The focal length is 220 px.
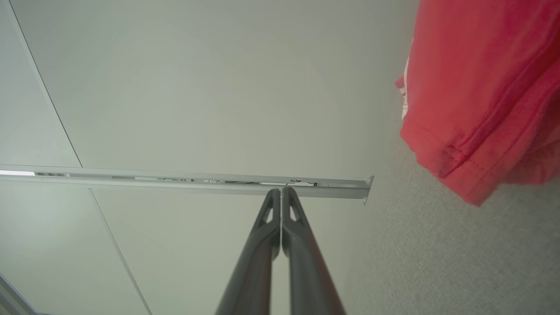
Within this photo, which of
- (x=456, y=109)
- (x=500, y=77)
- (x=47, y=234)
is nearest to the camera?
(x=500, y=77)

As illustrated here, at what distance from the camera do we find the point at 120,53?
21.96 inches

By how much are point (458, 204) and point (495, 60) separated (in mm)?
128

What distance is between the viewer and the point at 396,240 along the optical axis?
283 millimetres

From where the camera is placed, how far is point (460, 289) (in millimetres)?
172

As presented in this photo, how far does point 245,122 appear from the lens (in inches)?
25.53

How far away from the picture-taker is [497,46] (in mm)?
97

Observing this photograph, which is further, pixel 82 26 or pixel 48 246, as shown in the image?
pixel 48 246

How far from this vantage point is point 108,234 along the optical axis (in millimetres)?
942

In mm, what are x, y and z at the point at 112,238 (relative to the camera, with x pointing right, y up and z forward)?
(-758, -286, 955)

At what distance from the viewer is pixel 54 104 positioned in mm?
631

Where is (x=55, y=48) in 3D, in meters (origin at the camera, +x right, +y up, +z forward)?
(-0.613, 0.349, 0.551)

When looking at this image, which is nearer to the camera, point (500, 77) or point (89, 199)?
point (500, 77)

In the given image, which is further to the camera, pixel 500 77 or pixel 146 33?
pixel 146 33

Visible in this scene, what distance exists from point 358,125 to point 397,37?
0.234 metres

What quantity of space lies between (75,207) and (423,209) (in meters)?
1.198

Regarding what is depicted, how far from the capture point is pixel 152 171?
0.747 metres

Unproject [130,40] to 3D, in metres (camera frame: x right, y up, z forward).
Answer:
(-0.386, 0.352, 0.540)

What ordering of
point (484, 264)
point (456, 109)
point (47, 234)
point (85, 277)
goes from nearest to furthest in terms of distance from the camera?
point (456, 109)
point (484, 264)
point (47, 234)
point (85, 277)

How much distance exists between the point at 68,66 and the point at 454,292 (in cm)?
93.9

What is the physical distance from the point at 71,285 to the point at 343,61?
1.783 m

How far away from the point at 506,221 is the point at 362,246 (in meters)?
0.303

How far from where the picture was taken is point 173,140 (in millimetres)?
685
